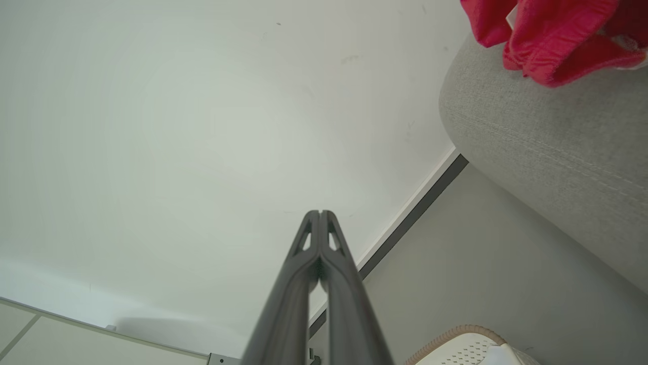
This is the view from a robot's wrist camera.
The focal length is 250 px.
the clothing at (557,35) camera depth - 12.5cm
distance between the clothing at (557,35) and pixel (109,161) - 84.1cm
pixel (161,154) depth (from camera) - 62.3cm
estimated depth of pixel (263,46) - 51.9cm
